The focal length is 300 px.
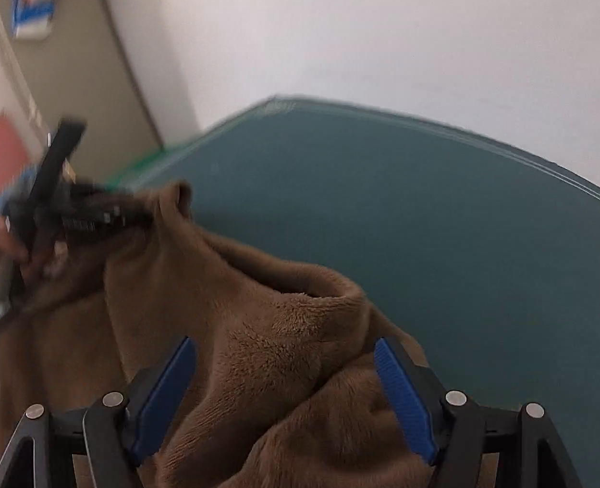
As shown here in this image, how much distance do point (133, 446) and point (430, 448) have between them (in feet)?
0.240

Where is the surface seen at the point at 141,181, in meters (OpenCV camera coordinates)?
(-0.259, -0.106, 0.429)

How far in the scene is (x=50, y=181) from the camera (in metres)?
0.152

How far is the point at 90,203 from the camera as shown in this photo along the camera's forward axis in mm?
191

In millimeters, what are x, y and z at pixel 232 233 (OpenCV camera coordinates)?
(-71, -11, 307)

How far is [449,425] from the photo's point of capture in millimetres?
59

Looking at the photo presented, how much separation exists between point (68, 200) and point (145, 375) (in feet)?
0.578

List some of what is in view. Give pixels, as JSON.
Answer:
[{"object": "garment", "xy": [281, 354]}, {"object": "grey cabinet", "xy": [88, 66]}]

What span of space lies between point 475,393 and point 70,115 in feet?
4.403

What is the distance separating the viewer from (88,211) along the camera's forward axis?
0.187 meters

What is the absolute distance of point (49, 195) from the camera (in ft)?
0.504

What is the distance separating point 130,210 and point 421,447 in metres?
0.262

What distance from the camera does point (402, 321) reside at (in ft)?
0.696

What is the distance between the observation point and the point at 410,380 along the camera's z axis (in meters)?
0.079

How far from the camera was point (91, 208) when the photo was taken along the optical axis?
0.623 ft
